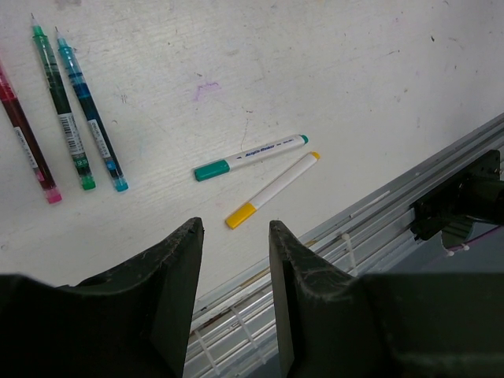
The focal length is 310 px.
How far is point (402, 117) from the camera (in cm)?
39.0
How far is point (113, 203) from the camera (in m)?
0.257
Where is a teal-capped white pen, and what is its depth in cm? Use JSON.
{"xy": [216, 168], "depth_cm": 28.3}
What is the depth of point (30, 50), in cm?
20.9
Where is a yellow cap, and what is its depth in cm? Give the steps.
Pixel: (240, 216)
Edges: (228, 225), (253, 205)
Size in pixels = √((253 - 228)² + (225 - 205)²) = 32 px
Real size ≈ 3.2 cm
Depth = focal length × real size / size in pixels = 310 × 3.2 / 32 = 31.0 cm
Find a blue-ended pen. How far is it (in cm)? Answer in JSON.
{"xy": [74, 71], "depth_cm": 21.7}
